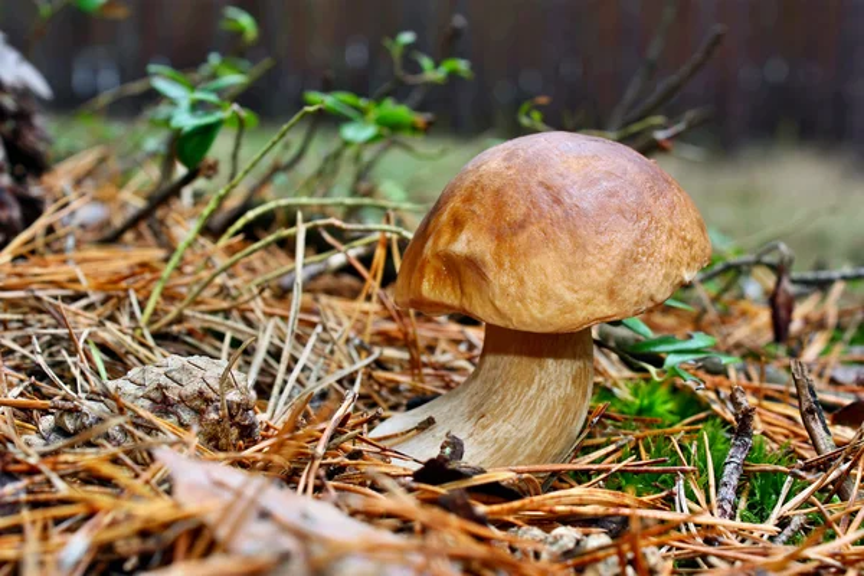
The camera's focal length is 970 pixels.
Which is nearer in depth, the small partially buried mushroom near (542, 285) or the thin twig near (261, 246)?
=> the small partially buried mushroom
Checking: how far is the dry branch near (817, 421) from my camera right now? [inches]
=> approximately 10.9 inches
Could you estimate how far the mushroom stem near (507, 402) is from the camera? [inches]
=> approximately 11.0 inches
